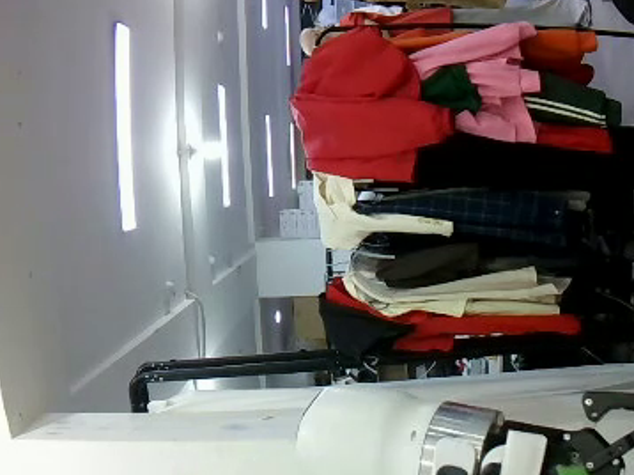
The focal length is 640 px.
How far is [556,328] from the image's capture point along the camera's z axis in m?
1.94

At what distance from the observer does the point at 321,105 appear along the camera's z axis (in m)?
1.78

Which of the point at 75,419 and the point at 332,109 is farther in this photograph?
the point at 75,419

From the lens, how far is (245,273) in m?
5.06

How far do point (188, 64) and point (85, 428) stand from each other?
2.64 metres

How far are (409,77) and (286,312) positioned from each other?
13.654ft

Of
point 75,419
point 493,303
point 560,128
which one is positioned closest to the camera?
point 560,128

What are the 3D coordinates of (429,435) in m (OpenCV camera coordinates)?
(0.087, 0.153, 0.478)

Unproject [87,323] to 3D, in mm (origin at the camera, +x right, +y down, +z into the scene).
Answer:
(-962, 341, 2556)

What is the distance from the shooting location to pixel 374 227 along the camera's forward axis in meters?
1.88

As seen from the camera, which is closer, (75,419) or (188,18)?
(75,419)

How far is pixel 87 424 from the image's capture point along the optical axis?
6.704 ft

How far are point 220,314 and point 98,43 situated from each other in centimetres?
216.5

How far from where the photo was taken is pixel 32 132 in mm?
2197

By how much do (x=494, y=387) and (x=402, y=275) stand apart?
1.890 ft

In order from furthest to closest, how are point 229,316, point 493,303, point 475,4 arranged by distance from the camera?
1. point 229,316
2. point 475,4
3. point 493,303

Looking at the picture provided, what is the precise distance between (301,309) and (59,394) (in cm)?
352.0

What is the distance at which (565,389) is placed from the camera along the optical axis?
2031mm

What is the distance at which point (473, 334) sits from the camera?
1.97 metres

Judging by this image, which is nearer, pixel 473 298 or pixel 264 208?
pixel 473 298

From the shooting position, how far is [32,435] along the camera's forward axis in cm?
195.3

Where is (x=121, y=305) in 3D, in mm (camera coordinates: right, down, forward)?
(-917, 304, 2903)

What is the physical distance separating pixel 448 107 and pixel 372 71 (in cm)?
22.9
